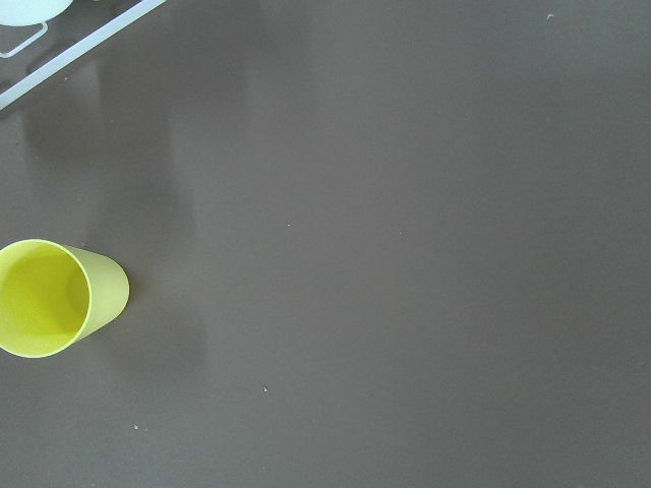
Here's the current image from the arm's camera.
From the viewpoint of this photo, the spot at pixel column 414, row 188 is 375 millimeters away.
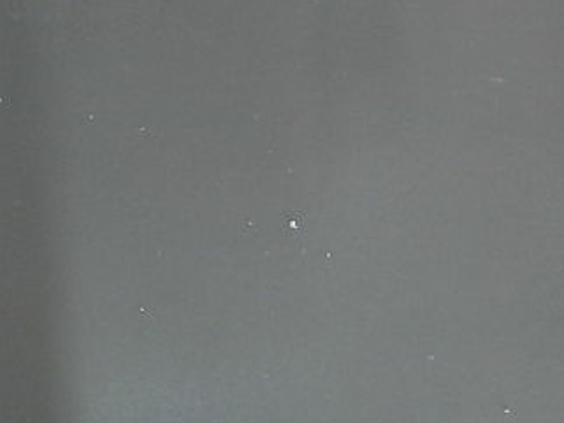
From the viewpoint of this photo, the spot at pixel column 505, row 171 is 364 millimeters away.
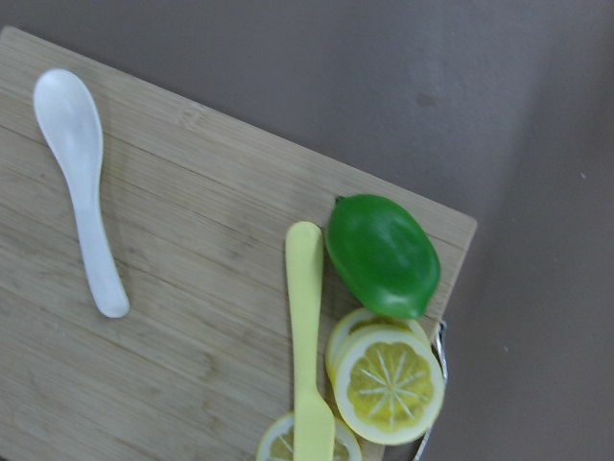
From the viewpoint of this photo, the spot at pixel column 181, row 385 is 260 millimeters away.
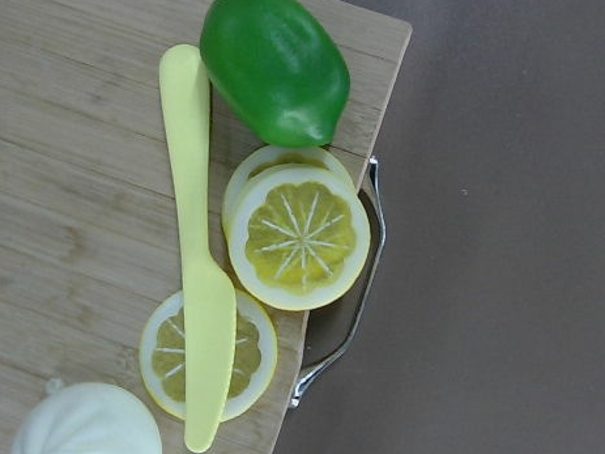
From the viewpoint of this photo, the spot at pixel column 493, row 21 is 277 millimeters away.
